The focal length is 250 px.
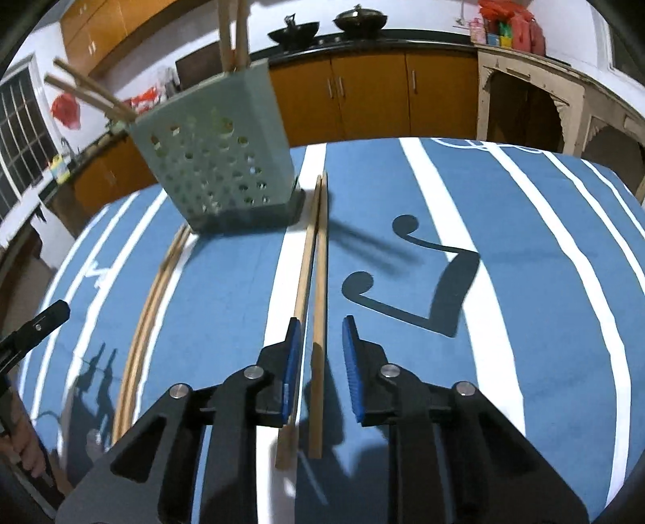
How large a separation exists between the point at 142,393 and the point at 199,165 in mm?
196

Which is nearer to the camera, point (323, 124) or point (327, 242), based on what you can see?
point (327, 242)

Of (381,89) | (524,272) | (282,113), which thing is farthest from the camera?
(282,113)

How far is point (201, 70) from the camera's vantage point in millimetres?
1300

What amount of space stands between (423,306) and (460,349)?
3.9 cm

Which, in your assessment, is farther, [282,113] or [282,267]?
[282,113]

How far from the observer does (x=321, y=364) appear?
0.140 metres

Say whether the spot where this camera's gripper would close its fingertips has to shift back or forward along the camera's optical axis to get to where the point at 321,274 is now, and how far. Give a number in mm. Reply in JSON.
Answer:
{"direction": "forward", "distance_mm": 51}

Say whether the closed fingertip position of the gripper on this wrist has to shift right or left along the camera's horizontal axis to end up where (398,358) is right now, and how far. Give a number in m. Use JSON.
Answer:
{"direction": "right", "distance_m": 0.043}

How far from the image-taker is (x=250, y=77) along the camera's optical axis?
128 mm

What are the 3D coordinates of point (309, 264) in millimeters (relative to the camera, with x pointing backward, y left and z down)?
(-190, 10, 2)

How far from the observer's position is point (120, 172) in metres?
1.258

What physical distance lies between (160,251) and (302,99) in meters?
1.226

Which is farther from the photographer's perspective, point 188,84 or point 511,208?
point 188,84

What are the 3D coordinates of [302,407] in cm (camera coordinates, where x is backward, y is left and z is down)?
(-12.4, 1.2, 8.3)

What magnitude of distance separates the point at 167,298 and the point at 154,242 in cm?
11.5

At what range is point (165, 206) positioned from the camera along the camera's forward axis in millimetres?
323

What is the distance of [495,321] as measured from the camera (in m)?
0.131

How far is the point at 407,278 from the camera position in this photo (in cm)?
16.8

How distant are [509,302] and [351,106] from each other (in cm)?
132.0

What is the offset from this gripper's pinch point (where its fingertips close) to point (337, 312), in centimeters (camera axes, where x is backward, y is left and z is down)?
(-3.2, -0.9, -0.3)

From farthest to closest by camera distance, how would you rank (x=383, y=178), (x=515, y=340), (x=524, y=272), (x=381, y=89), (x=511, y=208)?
(x=381, y=89), (x=383, y=178), (x=511, y=208), (x=524, y=272), (x=515, y=340)

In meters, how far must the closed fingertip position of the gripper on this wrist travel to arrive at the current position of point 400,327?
0.050

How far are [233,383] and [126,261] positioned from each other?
299 millimetres

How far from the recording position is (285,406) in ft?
0.220

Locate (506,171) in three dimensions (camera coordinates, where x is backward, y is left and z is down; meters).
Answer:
(-0.234, -0.231, -0.113)

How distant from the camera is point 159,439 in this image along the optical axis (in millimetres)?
47
